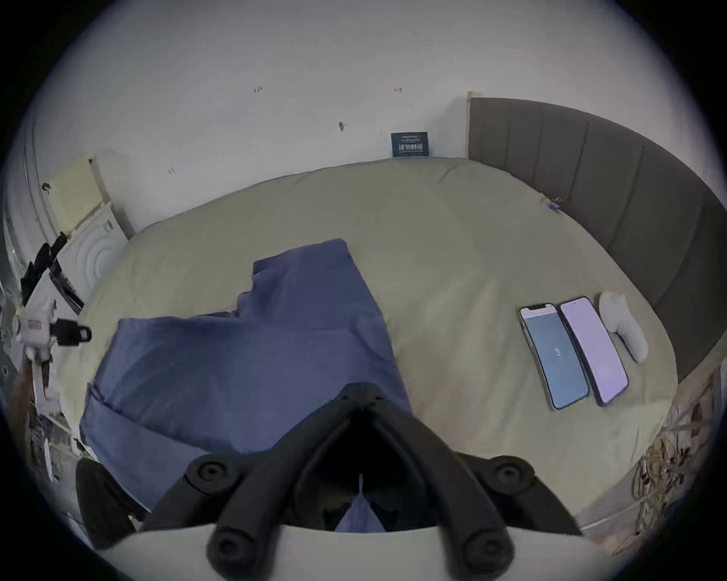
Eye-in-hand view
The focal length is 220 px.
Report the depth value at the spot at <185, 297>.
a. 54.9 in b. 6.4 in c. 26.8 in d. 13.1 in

d

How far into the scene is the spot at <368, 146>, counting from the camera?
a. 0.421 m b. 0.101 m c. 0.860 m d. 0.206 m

c

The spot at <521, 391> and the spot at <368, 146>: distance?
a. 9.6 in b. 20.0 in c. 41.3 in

c

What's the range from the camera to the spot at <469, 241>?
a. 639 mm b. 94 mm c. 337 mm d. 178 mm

c

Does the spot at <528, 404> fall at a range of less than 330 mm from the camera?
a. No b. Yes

b

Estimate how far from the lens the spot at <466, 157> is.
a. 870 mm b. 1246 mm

a

